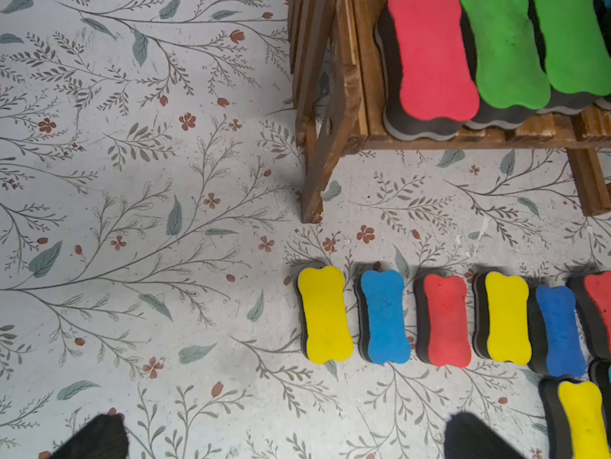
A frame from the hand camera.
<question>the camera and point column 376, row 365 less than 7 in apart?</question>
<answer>No.</answer>
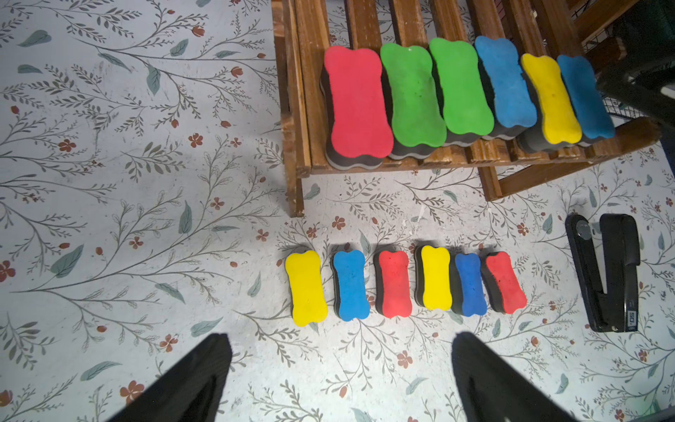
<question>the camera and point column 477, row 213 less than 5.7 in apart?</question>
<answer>No.</answer>
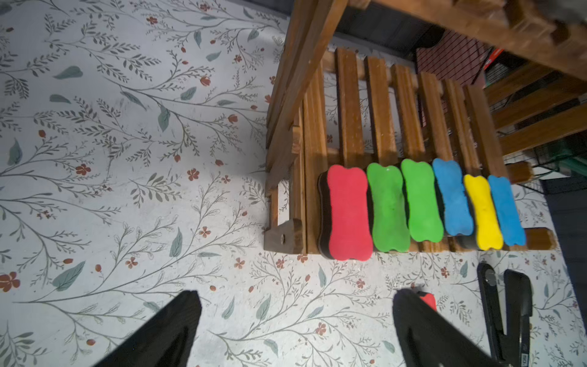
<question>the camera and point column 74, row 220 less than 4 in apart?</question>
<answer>No.</answer>
